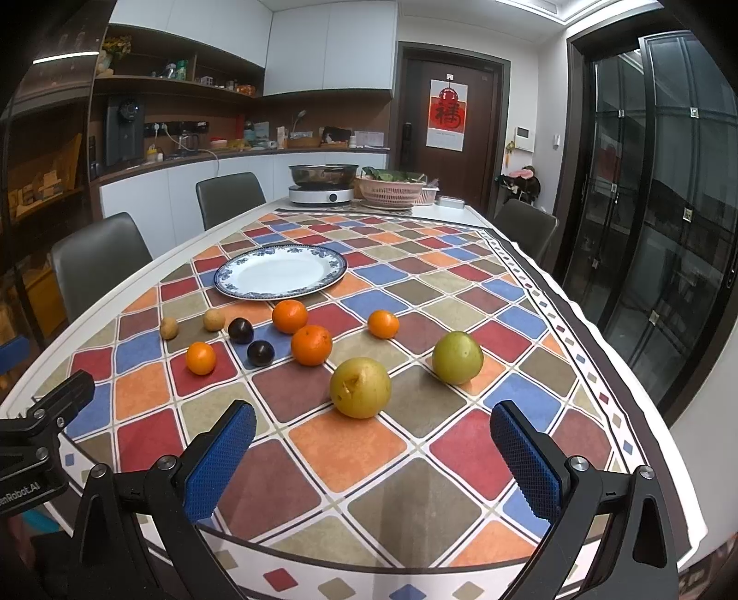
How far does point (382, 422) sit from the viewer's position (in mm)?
217

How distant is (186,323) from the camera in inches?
12.13

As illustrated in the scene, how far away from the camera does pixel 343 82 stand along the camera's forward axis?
5.018ft

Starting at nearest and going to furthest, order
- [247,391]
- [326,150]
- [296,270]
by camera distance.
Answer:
[247,391] → [296,270] → [326,150]

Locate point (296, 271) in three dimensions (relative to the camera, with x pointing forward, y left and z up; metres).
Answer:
(0.445, 0.124, 0.075)

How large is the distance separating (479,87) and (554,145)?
2.939ft

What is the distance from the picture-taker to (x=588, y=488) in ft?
0.16

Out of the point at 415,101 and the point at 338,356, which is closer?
the point at 338,356

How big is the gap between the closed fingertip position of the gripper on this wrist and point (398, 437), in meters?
0.10

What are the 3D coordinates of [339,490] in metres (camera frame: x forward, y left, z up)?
(0.164, 0.022, -0.115)

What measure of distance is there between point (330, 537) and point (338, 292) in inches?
12.30

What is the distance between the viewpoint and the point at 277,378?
0.25 meters

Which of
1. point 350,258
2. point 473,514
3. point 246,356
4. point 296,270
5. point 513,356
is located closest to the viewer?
point 473,514

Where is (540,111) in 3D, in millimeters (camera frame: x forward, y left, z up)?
(1593, -1396, 1718)

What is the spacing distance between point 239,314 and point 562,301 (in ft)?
1.72

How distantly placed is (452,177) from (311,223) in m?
2.02

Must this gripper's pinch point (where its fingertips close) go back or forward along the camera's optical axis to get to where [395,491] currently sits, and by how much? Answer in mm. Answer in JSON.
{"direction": "forward", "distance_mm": 36}

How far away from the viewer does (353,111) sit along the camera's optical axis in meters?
1.88

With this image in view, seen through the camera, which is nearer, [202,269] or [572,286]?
[202,269]

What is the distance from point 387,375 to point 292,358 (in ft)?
0.36

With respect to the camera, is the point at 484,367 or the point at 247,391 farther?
the point at 484,367

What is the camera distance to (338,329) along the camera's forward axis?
322mm

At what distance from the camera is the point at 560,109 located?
1291 mm

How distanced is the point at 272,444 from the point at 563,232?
213.4cm

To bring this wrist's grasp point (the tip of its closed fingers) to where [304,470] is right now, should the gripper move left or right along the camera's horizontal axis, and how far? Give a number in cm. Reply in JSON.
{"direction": "left", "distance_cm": 4.9}

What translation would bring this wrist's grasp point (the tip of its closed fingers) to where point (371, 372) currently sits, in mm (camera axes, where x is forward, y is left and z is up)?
(74, 3, -3)

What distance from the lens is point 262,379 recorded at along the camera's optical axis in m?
0.25
